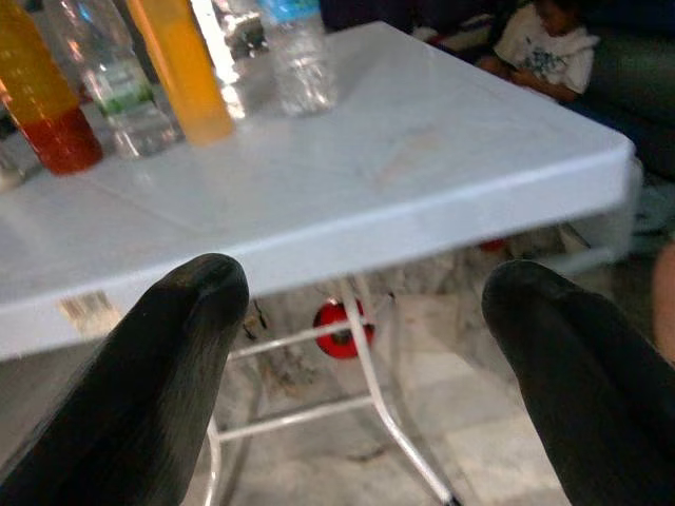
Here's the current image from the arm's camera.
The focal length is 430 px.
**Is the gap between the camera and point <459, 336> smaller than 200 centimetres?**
Yes

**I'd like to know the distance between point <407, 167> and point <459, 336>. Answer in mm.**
871

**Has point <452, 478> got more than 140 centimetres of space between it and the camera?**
No

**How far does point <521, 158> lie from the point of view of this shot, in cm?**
30.2

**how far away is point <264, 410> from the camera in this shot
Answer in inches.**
43.5

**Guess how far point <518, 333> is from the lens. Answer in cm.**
8.8

